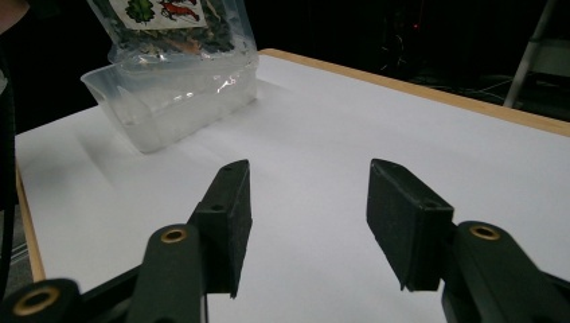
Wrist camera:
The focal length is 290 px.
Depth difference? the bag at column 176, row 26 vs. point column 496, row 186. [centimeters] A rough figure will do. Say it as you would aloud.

five centimetres

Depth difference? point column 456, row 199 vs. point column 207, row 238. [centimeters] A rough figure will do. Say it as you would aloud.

twenty-two centimetres

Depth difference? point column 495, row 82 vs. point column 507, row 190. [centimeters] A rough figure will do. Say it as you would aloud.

one hundred forty-eight centimetres

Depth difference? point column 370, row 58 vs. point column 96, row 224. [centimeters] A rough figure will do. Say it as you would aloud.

one hundred thirty-eight centimetres

